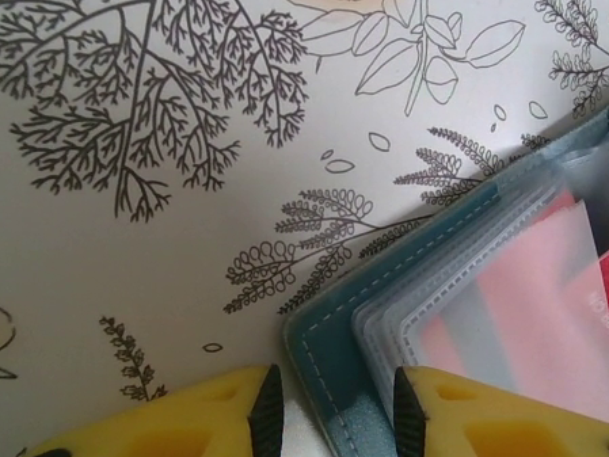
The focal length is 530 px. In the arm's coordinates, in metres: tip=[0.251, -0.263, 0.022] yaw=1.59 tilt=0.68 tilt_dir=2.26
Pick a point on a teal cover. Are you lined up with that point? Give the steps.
Teal cover: at (339, 351)
Where the gripper would land if it went straight down: (329, 382)
Gap right in the picture ≈ 0.003 m
Gap up in the picture ≈ 0.005 m
Picture right, in the arm's axes = (cos(yaw), sin(yaw)) = (cos(1.59), sin(1.59)) = (-0.019, 1.000)
Picture up, in the arm's axes = (-sin(yaw), cos(yaw)) = (-1.000, -0.019)
Move = gap right * picture right + gap up * picture up = 0.003 * (-0.019, 1.000) + 0.005 * (-1.000, -0.019) = (-0.005, 0.003) m
Target = tip + move = (0.251, -0.263) + (-0.005, 0.003) = (0.246, -0.260) m
Distance to move = sqrt((-0.005)^2 + 0.003^2) = 0.006 m
Lined up (within 0.02 m)? 0.006 < 0.02, so yes
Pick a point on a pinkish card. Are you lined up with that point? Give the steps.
Pinkish card: at (529, 303)
Where the gripper would land if it went straight down: (329, 382)
Gap right in the picture ≈ 0.040 m
Gap up in the picture ≈ 0.011 m
Picture right, in the arm's axes = (cos(yaw), sin(yaw)) = (cos(1.59), sin(1.59)) = (-0.019, 1.000)
Picture up, in the arm's axes = (-sin(yaw), cos(yaw)) = (-1.000, -0.019)
Move = gap right * picture right + gap up * picture up = 0.040 * (-0.019, 1.000) + 0.011 * (-1.000, -0.019) = (-0.012, 0.040) m
Target = tip + move = (0.251, -0.263) + (-0.012, 0.040) = (0.239, -0.223) m
Distance to move = sqrt((-0.012)^2 + 0.040^2) = 0.042 m
Lined up (within 0.02 m)? 0.042 >= 0.02, so no
